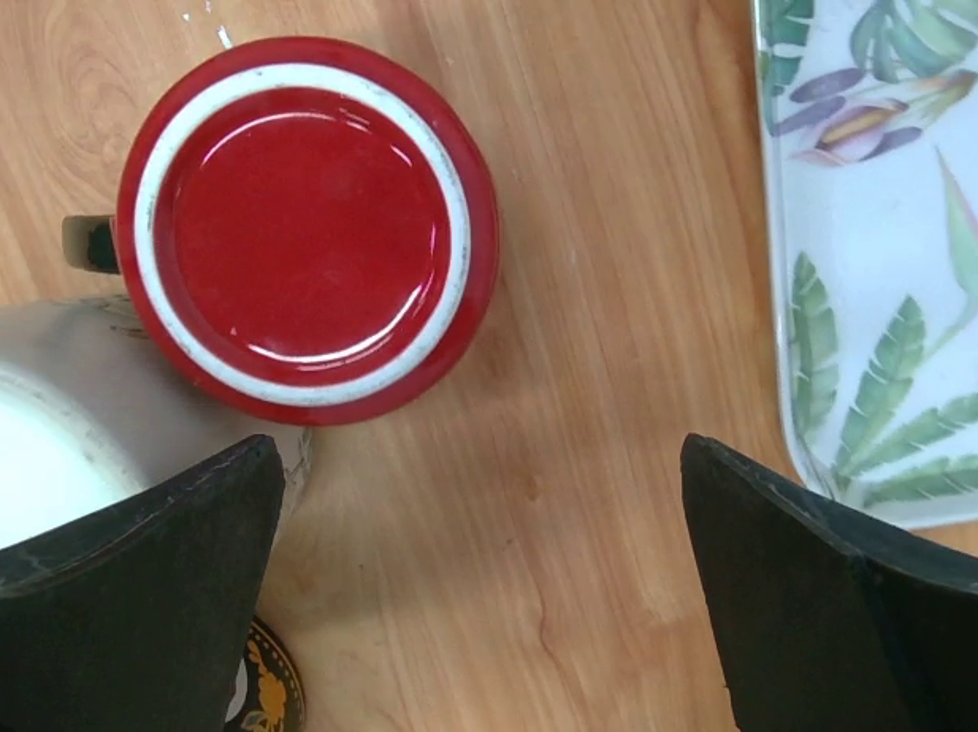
Scanning the photo from left to right, which object comes up first: the handle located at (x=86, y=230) or the red mug? Format: JSON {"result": "the handle"}
If the photo were rotated 180 degrees, which side of the handle would the red mug be on, right or left? Format: JSON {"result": "left"}
